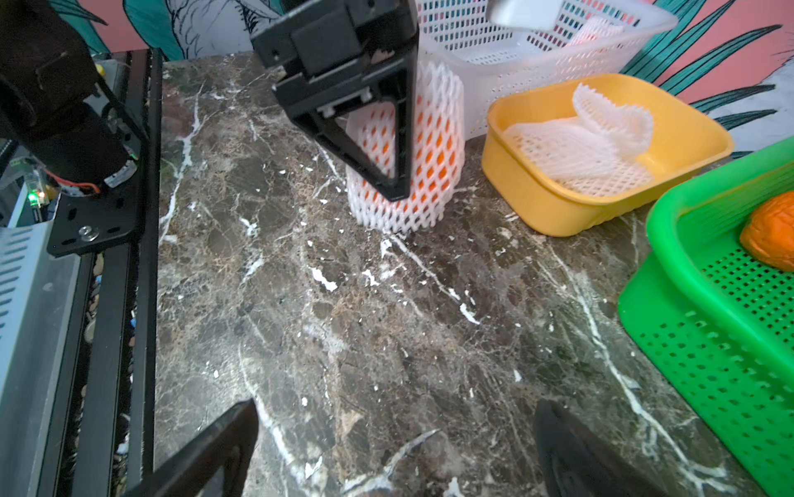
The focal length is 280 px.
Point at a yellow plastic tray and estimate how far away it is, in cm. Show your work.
Location: (690, 142)
Edges: (493, 184), (685, 104)
Size in pixels = sqrt((685 - 493)**2 + (184 - 104)**2) = 208 px
Actual size ~ 24.7 cm
Distance from the camera = focal length * actual size / size in pixels = 280 * 24.7 / 208 = 33.2 cm
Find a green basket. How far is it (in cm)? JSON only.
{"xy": [707, 304], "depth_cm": 15.3}
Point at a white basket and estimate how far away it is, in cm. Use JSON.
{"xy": [505, 71], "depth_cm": 28.8}
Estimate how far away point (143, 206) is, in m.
0.293
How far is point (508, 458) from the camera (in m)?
0.192
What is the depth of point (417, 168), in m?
0.168
